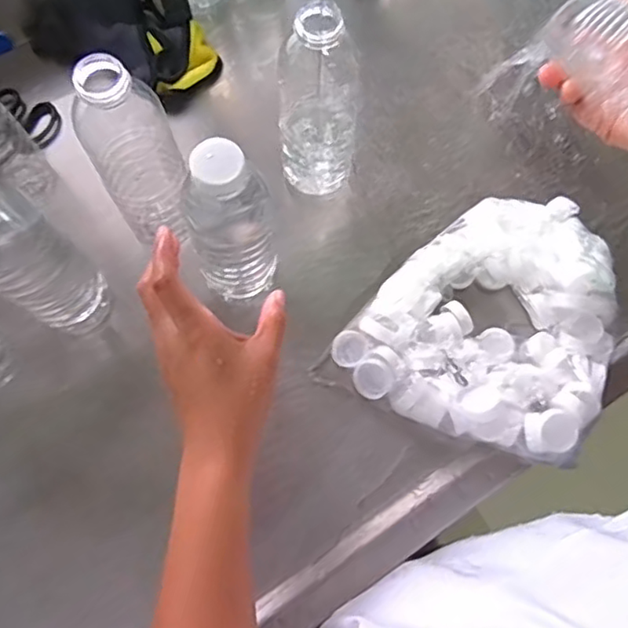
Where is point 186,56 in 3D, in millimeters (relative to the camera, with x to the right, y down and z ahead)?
(-123, -251, 585)

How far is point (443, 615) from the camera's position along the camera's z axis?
0.33 m

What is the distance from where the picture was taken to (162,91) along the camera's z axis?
0.59 metres

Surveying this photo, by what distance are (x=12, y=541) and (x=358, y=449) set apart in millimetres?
274

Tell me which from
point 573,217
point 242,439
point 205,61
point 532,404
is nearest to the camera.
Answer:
point 242,439

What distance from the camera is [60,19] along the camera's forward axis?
0.58 m

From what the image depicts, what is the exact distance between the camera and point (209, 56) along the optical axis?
60.2 centimetres

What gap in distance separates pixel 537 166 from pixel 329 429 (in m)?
0.32

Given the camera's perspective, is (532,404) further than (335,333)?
No

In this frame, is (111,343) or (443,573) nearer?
(443,573)

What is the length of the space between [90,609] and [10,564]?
2.76 inches

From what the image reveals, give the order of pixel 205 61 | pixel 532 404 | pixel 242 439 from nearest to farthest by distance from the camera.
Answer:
pixel 242 439, pixel 532 404, pixel 205 61

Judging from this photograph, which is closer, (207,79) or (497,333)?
(497,333)

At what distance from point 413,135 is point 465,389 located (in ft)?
0.85

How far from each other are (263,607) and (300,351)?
197 mm

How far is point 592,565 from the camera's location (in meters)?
0.31

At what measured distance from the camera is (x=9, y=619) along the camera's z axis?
46.5 cm

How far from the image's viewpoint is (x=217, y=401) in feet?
1.29

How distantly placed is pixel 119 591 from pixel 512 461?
0.32 metres

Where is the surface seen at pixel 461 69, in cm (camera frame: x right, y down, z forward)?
(15.2, -25.1, 60.9)

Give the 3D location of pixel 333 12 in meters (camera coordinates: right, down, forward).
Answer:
(0.013, -0.198, 0.390)

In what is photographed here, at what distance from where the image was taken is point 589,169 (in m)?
0.58

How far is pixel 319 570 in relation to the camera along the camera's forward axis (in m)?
0.48
